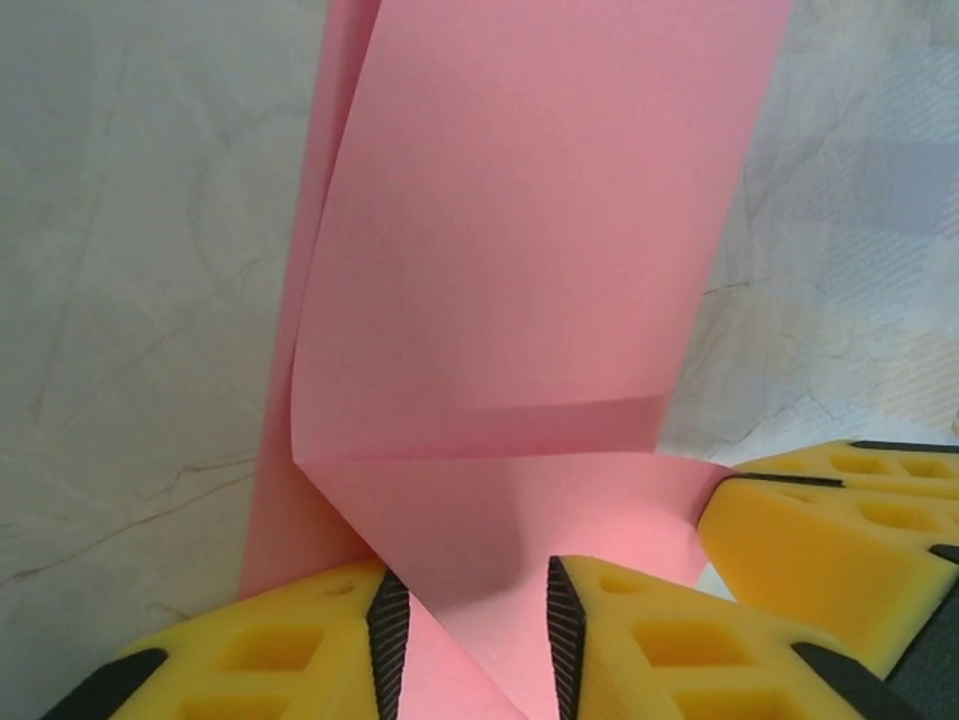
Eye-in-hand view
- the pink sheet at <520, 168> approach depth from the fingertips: 0.8 in
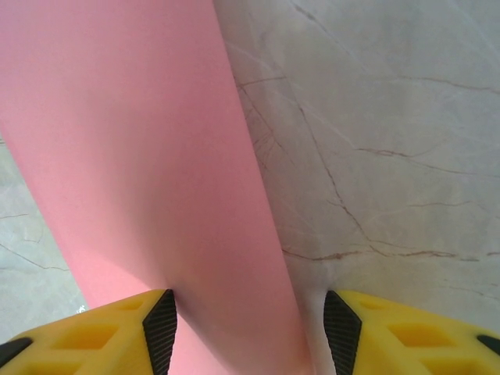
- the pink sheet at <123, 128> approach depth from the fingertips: 0.7 in
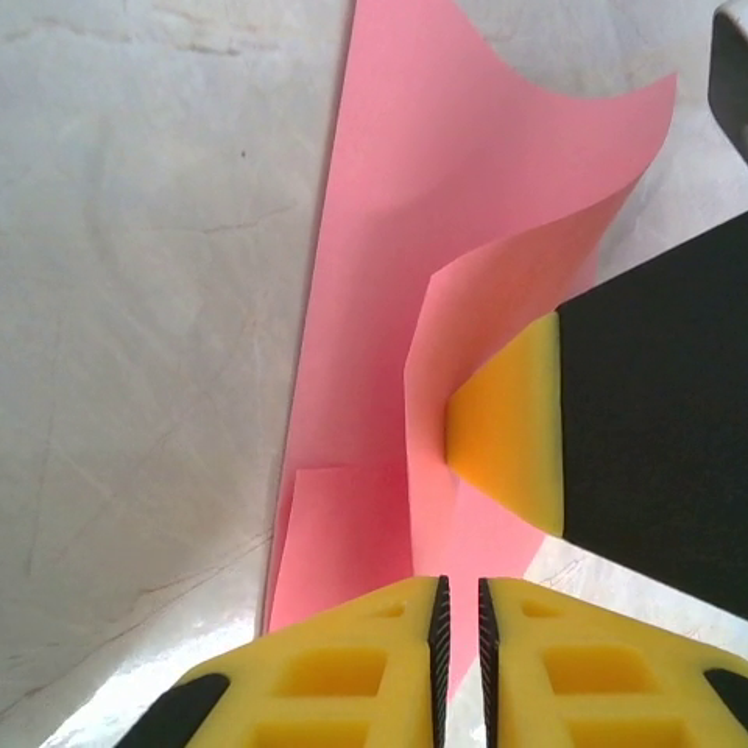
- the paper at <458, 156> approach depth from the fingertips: 3.0 in
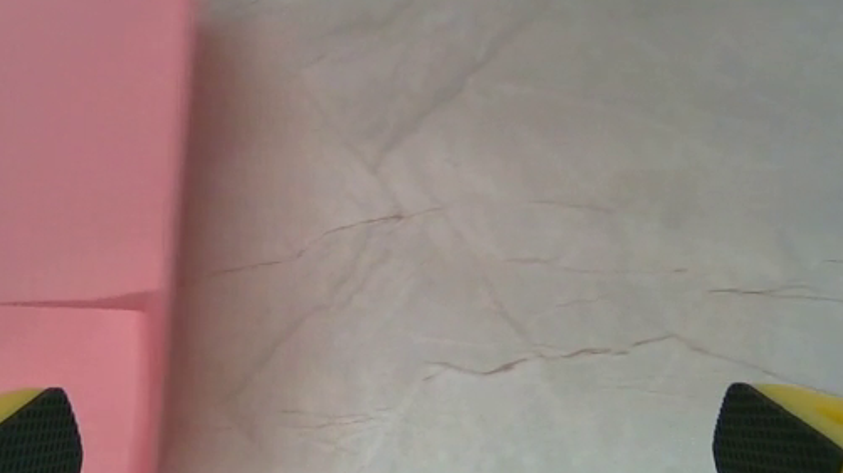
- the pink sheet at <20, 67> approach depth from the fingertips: 4.3 in
